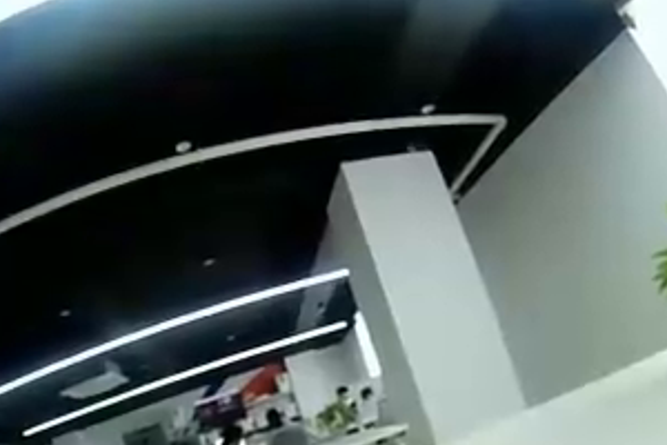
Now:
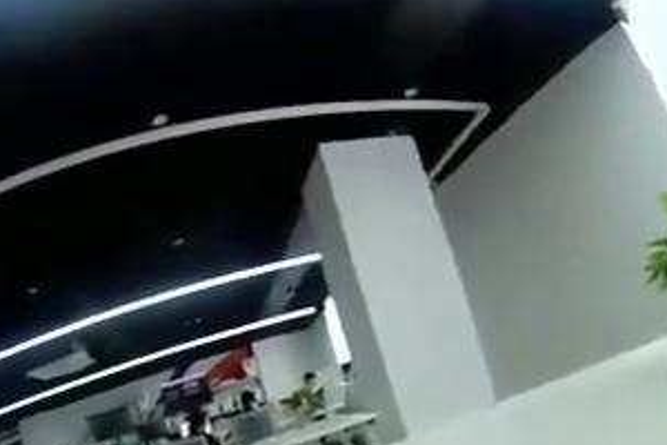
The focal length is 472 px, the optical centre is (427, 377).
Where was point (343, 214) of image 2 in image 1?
[367, 231]
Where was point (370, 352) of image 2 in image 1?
[399, 365]
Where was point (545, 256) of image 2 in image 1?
[568, 265]
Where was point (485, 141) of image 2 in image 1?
[504, 153]
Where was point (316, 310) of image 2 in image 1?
[347, 325]
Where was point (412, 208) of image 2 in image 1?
[435, 222]
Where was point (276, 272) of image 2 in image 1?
[305, 289]
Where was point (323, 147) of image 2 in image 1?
[345, 166]
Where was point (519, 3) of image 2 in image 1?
[527, 15]
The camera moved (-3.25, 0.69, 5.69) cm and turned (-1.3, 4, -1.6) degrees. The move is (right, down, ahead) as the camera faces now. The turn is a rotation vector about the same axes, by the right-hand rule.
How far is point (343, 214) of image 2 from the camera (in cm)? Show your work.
Match in image 1: (367, 231)
Lens distortion: too large to triangulate
Depth by eye ≈ 304.8 cm
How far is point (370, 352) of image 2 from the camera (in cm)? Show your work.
Match in image 1: (399, 365)
Lens distortion: small
Without the rotation = (399, 365) rotated by (1.3, -4, 1.6) degrees = (366, 353)
Shift in x = 366 - 370 = -4 px, too small to triangulate
Depth by eye ≈ 317.6 cm
